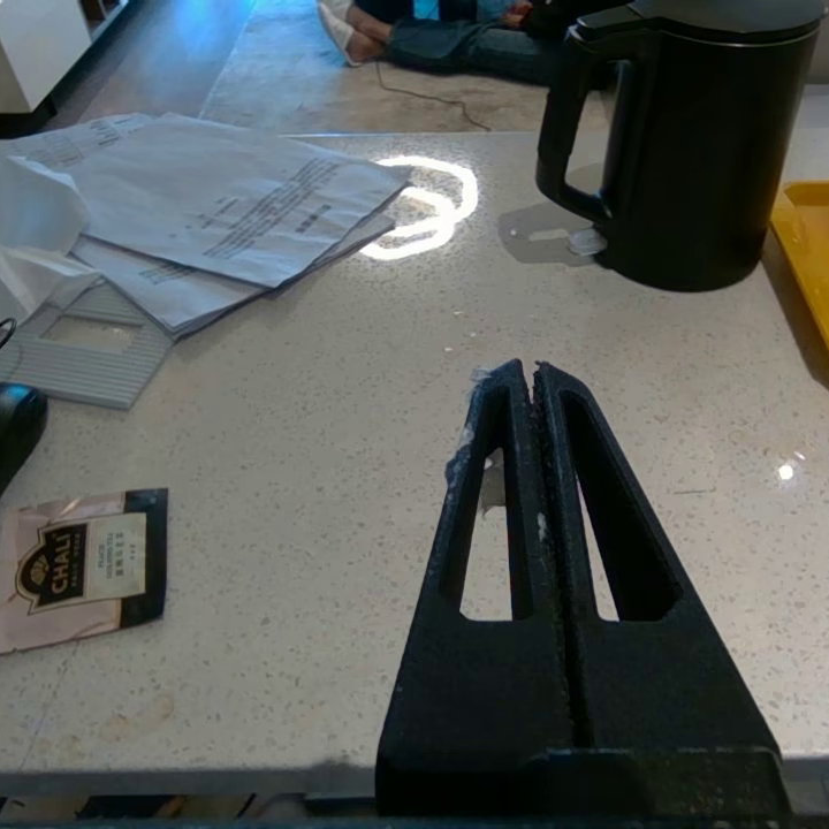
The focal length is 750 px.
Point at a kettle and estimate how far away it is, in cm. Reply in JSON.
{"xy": [713, 55], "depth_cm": 45.0}
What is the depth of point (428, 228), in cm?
62.8
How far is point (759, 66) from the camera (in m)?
0.453
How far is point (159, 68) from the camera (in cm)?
283.8
